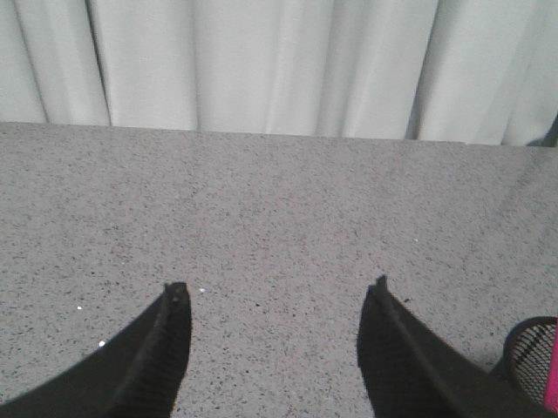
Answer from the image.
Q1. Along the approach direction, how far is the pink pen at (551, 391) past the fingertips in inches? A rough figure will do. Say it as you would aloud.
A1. Four inches

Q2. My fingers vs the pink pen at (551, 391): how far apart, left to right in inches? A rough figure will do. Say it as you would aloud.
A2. Right six inches

